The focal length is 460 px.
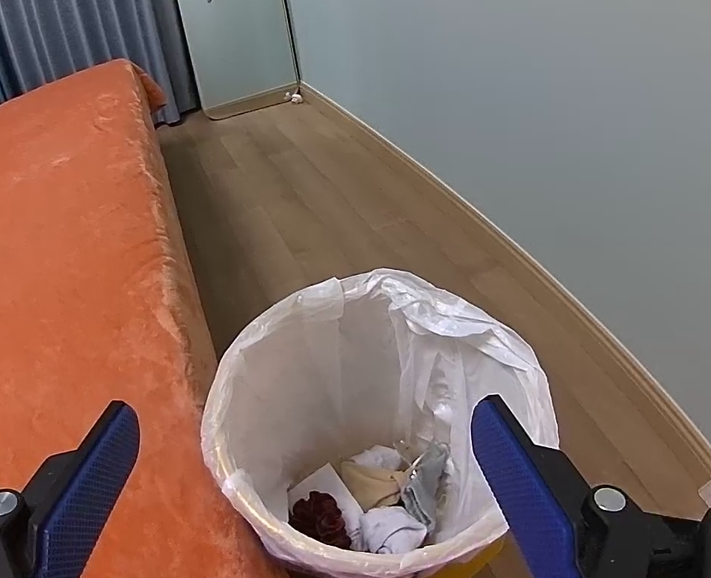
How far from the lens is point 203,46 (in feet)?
6.062

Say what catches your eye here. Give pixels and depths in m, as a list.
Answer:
- white plastic bag (454, 348): 0.403 m
- pale wall (603, 78): 0.721 m

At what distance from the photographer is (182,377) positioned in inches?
15.56

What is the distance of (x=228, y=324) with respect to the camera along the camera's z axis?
3.530 ft

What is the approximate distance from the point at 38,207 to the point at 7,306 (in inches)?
9.59

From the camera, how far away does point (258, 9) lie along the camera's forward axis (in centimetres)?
185.9

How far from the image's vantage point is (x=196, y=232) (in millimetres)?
1352

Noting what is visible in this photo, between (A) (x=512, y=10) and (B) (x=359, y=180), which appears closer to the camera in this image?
(A) (x=512, y=10)

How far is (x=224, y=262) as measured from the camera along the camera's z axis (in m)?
1.243

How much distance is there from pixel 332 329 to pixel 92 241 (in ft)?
1.180

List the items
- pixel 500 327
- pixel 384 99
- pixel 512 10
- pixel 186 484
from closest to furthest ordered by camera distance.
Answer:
pixel 186 484
pixel 500 327
pixel 512 10
pixel 384 99

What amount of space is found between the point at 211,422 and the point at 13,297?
0.367 meters

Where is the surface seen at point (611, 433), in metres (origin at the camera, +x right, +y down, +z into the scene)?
(0.540, 0.297, 0.831)

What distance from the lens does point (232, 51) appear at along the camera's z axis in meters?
1.931

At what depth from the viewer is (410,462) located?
0.501m

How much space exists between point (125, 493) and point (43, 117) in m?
1.101

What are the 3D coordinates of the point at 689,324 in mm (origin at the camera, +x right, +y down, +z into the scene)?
(652, 70, 727)
